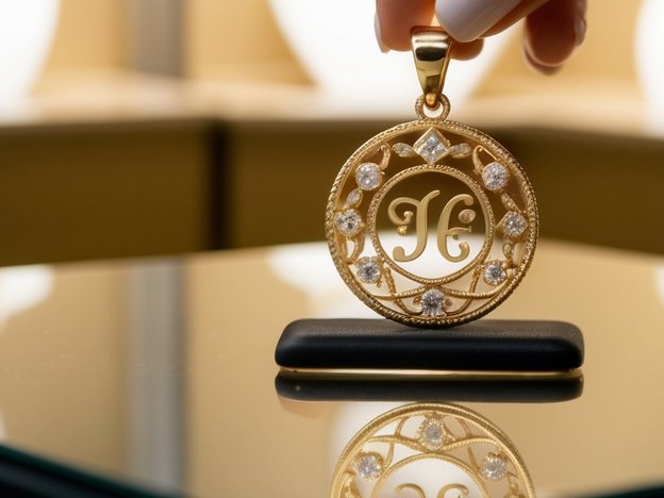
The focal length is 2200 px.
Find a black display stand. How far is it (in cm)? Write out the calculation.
Location: (433, 347)
Opposite edges: (276, 347), (583, 350)
Apparent size = sqrt((583 - 276)^2 + (350 - 347)^2) = 307 px
Real size ≈ 6.2 cm
Distance from the camera = focal length * real size / apparent size = 2200 * 6.2 / 307 = 44.4 cm
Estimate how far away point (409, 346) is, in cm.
44.6
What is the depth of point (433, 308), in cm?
46.6
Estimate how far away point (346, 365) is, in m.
0.44
